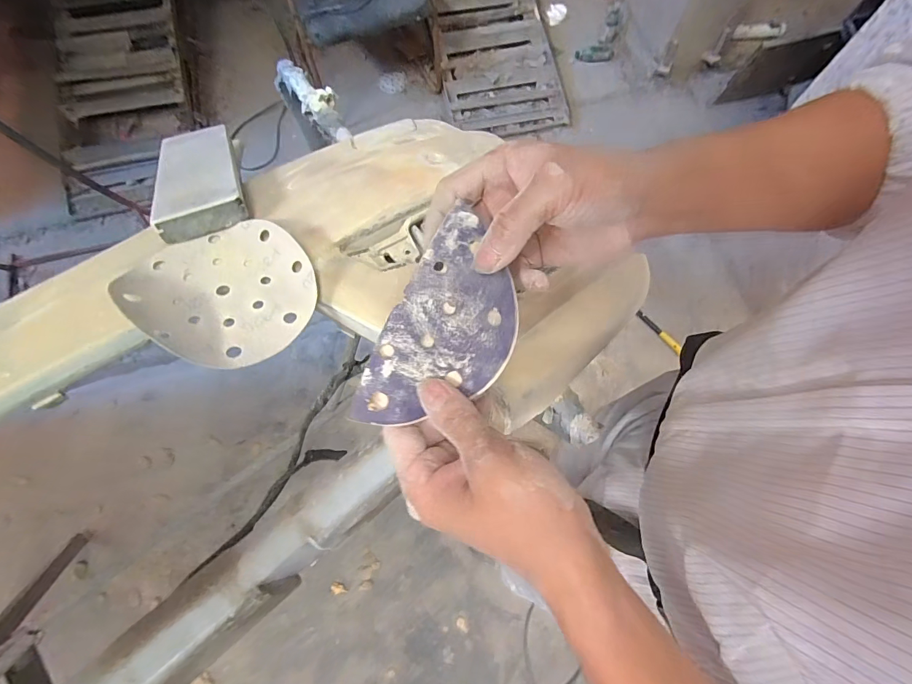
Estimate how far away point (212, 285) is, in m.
0.288
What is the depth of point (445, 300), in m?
0.235
